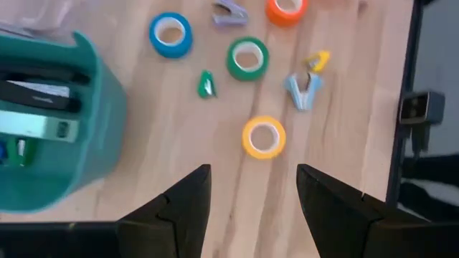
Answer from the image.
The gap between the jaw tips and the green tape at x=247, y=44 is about 27 cm.
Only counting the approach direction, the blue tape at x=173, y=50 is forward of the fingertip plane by 26 cm.
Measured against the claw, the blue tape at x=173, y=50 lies left.
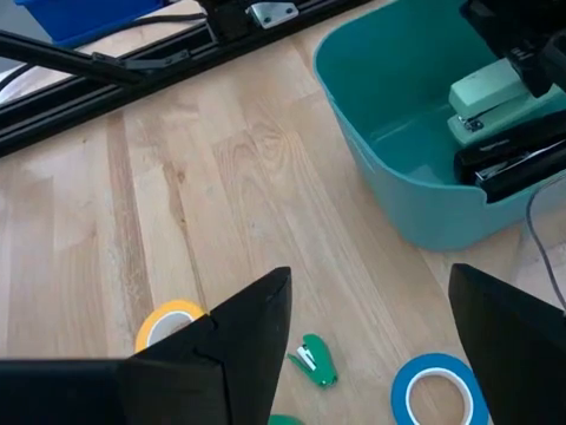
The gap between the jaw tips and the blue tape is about 18 cm.
